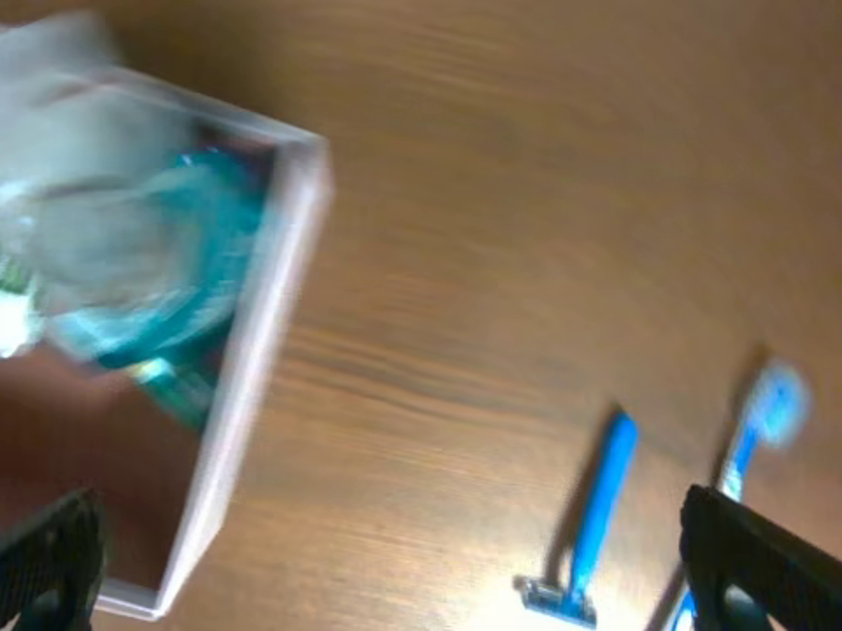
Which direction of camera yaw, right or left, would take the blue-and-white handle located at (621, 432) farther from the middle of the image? Left
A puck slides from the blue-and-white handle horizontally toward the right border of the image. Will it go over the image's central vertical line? No
